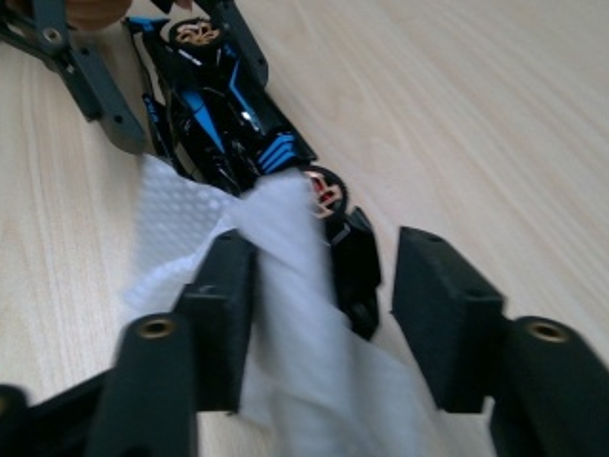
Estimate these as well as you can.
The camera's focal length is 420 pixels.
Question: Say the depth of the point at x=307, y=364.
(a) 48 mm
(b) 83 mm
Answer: b

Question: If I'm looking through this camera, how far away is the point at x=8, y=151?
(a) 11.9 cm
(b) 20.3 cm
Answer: b

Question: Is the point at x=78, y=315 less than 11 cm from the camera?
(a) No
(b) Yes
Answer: a

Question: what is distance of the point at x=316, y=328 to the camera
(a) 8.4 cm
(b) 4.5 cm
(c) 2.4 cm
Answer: a

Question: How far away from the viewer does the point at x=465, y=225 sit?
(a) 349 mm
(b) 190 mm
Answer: b

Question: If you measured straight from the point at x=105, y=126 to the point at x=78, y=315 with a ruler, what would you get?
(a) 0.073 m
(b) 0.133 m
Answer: a

